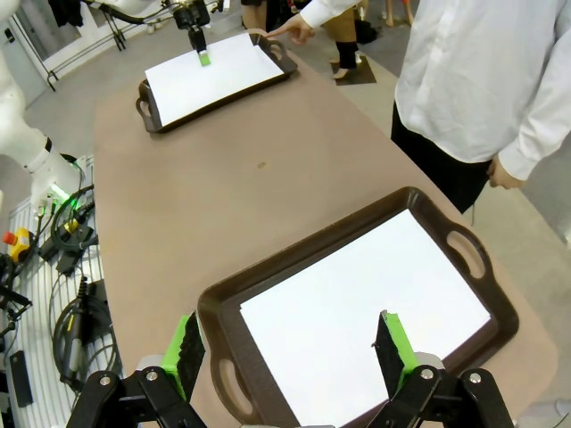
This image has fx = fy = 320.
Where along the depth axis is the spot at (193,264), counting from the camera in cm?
around 51 centimeters
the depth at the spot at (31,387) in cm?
around 56 centimeters
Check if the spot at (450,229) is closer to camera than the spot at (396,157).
yes
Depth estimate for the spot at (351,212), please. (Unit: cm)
around 52 centimeters
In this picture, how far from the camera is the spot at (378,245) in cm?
around 47 centimeters
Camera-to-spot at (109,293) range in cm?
around 51 centimeters
